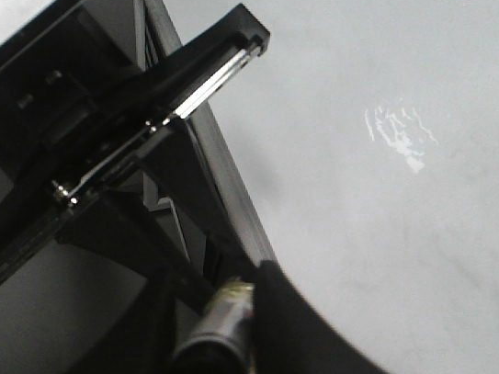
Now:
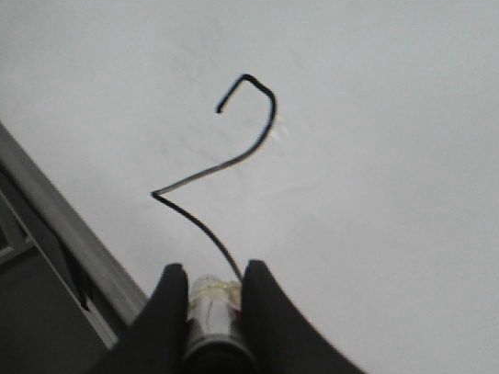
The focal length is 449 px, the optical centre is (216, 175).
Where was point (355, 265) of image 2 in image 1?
out of view
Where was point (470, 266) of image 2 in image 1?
out of view
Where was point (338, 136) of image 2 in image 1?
out of view
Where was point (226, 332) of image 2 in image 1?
on the gripper
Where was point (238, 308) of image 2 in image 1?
on the gripper
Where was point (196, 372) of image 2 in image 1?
on the gripper
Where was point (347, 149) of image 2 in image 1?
out of view
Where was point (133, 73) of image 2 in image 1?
[388, 136]
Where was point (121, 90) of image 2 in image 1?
[367, 148]
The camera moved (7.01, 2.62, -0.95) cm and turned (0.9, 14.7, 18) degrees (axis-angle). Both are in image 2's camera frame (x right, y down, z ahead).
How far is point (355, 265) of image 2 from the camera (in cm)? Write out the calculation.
Same point in image 1: out of view, so can't triangulate
Estimated depth: about 19.5 cm
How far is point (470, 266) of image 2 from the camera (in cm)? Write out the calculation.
Same point in image 1: out of view, so can't triangulate
Estimated depth: about 17.2 cm
